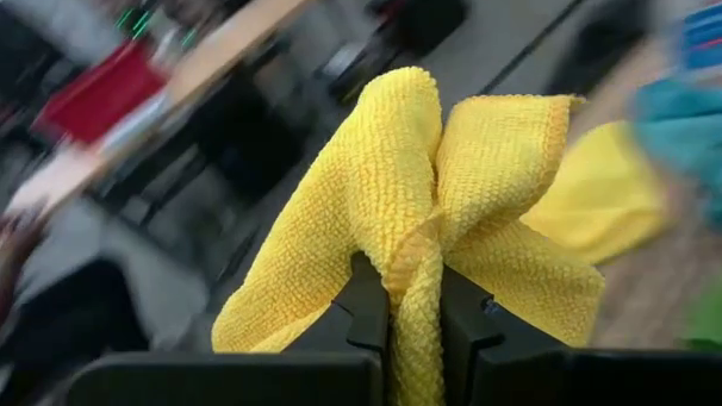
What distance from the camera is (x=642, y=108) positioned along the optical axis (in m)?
0.461

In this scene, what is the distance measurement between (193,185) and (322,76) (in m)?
1.245

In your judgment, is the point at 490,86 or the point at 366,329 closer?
the point at 366,329

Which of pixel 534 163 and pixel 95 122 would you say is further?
pixel 95 122

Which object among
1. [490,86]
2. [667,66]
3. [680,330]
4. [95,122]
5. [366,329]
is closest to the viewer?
[366,329]

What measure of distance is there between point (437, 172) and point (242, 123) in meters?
2.366

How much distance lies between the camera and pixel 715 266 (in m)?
0.345

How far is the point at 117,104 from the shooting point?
1.783m

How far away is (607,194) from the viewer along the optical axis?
428mm

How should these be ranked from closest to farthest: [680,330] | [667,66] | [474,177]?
[474,177] < [680,330] < [667,66]

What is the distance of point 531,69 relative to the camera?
207.2 centimetres

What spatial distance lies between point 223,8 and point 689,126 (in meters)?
2.381

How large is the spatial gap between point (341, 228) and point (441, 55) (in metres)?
2.791

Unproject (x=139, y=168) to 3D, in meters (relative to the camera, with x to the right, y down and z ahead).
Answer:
(-1.228, -0.192, 2.134)

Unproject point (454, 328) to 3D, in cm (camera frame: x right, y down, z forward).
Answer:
(1.6, 2.1, 6.6)

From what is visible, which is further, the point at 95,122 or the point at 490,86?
the point at 490,86

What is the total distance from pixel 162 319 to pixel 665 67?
7.637 feet

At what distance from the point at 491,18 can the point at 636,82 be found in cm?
243.4

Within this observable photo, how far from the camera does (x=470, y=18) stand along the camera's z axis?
2786 mm

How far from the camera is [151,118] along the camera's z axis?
5.232ft

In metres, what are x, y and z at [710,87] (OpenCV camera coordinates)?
(0.389, -0.128, 0.427)

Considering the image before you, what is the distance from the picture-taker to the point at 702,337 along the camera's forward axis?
0.965 ft

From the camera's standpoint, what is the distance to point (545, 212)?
1.419ft
